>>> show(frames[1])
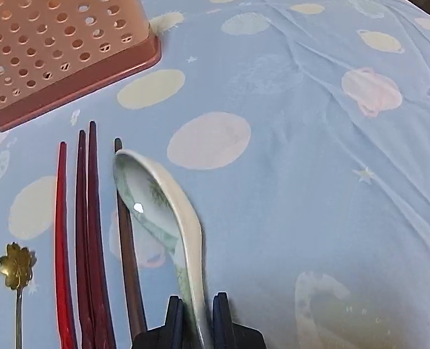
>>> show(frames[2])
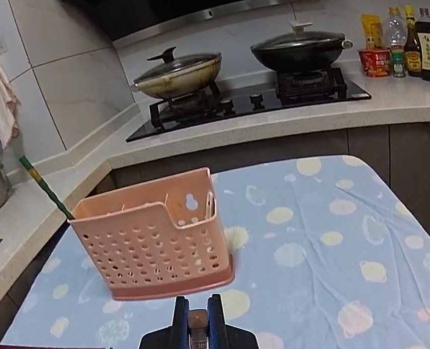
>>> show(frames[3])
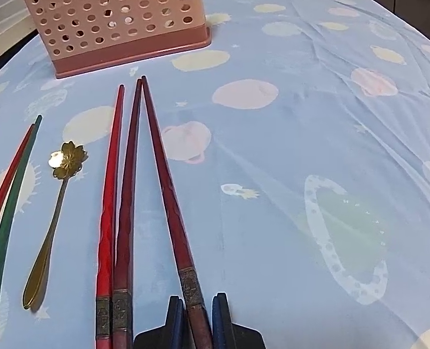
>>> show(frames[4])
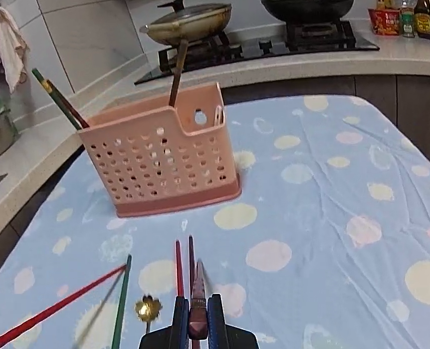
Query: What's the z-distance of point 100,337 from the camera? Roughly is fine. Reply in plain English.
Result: Point 100,337 sits about 27 cm away.
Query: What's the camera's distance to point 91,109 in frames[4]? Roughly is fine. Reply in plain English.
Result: 88 cm, roughly.
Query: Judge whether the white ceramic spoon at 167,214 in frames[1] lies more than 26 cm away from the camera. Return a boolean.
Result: False
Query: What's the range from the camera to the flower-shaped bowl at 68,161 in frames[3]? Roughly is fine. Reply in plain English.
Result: Close to 19 cm.
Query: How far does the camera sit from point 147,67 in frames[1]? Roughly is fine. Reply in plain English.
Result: The depth is 25 cm.
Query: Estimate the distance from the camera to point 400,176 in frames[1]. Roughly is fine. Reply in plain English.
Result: Maybe 14 cm.
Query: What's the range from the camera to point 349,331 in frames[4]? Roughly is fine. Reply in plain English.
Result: Point 349,331 in frames[4] sits about 22 cm away.
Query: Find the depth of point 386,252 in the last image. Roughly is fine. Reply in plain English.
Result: It's roughly 28 cm from the lens.
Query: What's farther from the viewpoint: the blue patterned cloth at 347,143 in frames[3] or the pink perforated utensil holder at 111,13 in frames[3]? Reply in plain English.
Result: The pink perforated utensil holder is the more distant one.
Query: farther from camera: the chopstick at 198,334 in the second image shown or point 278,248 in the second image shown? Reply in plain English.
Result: Point 278,248 in the second image shown is deeper.
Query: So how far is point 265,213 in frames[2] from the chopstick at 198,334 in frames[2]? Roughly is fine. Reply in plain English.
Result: The distance is about 42 cm.
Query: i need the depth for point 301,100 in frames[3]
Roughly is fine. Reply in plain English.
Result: I'd estimate 22 cm.
